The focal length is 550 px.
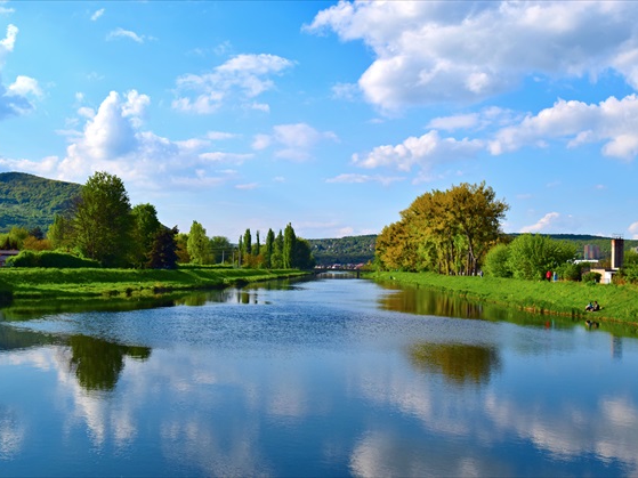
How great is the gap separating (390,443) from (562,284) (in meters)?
46.2

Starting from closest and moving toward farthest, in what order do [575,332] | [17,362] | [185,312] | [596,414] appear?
[596,414] < [17,362] < [575,332] < [185,312]

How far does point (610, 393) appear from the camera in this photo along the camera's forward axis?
21.8 metres

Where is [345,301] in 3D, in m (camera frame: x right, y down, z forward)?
(3.21, 7.67, 67.58)

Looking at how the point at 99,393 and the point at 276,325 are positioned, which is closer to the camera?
the point at 99,393

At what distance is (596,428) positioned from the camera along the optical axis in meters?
17.2

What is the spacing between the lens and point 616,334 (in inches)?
1472

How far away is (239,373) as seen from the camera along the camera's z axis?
24.0 meters

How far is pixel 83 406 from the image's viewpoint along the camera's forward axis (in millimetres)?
18719

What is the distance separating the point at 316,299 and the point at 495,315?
1028 inches

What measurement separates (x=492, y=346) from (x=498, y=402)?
12.9 meters

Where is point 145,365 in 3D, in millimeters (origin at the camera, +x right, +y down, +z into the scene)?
(-7936, 5802, 25503)

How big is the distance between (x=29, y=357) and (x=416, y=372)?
1844 cm

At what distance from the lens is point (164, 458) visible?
1434cm

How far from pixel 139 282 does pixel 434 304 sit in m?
41.0

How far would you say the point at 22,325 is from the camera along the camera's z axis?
37733 millimetres

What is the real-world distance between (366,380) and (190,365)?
27.2 feet

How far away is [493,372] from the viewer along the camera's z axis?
82.5 ft

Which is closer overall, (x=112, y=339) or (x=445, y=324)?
(x=112, y=339)

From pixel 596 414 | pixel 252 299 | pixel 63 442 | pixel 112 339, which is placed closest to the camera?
pixel 63 442

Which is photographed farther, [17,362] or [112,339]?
[112,339]

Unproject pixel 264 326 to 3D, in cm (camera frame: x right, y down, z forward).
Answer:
(-397, 639, 4033)

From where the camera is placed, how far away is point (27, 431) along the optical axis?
53.3 ft
